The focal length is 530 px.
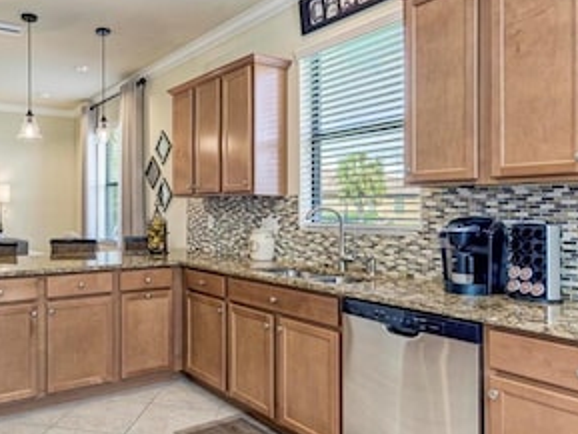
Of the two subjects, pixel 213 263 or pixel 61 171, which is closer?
pixel 213 263

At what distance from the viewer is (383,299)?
2.40 m

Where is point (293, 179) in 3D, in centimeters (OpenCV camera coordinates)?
(-1, -27, 377)

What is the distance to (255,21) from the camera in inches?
162

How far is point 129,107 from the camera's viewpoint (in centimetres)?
567

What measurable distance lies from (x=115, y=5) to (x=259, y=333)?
8.50 ft

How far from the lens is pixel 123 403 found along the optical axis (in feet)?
11.0

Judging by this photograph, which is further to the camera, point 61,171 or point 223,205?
point 61,171

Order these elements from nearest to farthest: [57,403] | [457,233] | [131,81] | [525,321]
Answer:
1. [525,321]
2. [457,233]
3. [57,403]
4. [131,81]

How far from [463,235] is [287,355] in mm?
1094

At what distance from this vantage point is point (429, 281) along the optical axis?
2914 millimetres

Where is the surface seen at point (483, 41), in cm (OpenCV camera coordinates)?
(77, -73, 238)

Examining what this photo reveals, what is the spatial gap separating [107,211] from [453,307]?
555 cm

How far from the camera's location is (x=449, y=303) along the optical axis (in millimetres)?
2296

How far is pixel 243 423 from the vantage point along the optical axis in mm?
3192

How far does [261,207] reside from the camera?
13.3 ft

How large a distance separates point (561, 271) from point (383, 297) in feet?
2.32

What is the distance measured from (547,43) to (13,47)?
171 inches

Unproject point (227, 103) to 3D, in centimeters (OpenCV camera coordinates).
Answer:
(-48, -84, 384)

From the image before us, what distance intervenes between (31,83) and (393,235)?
4.77m

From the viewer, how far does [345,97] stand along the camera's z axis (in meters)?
3.48

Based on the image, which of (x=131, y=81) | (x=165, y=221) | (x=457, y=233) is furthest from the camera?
(x=131, y=81)

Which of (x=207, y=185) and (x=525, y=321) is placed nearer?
(x=525, y=321)
